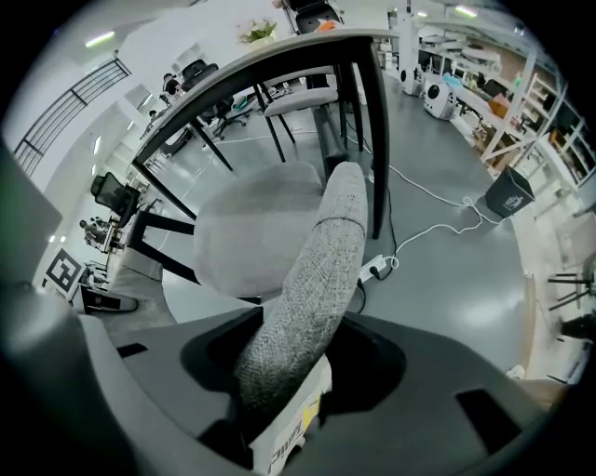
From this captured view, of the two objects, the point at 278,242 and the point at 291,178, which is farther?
the point at 291,178

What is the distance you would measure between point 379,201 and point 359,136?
0.656m

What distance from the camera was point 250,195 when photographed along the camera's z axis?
1.212 ft

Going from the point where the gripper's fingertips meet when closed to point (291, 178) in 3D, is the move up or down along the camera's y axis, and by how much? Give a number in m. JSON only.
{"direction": "up", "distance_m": 0.217}

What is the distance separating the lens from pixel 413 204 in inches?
25.14

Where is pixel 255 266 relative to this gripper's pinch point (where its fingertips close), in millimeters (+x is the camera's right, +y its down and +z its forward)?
(-74, 1, 176)

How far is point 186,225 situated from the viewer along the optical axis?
395mm

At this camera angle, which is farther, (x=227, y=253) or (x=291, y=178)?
(x=291, y=178)

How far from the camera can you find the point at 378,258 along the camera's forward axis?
55.5 cm

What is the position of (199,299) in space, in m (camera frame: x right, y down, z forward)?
(-0.672, 0.423, 0.838)

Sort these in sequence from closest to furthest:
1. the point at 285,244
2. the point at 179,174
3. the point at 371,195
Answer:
1. the point at 285,244
2. the point at 371,195
3. the point at 179,174

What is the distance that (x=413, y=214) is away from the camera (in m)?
0.623

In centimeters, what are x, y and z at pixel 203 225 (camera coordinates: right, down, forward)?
(-28.7, -4.7, 39.5)

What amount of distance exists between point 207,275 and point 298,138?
1.319 metres

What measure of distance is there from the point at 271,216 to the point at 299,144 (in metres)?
1.095

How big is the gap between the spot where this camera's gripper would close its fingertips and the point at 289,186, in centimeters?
30.3

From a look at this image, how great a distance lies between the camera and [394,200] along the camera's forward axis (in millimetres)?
681

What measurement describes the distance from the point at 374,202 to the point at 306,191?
0.282 metres

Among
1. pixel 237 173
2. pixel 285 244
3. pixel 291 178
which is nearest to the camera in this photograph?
pixel 285 244

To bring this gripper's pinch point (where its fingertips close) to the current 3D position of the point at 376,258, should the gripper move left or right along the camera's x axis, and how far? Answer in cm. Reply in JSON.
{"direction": "right", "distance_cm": 36.6}

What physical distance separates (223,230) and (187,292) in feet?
3.256

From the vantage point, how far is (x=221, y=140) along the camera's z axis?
1.671m

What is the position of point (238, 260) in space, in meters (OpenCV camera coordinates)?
(-0.107, 0.040, 0.258)

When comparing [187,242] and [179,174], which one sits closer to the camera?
[187,242]

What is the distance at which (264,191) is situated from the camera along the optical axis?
14.18 inches

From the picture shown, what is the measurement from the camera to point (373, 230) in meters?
0.589

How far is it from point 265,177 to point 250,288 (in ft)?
0.992
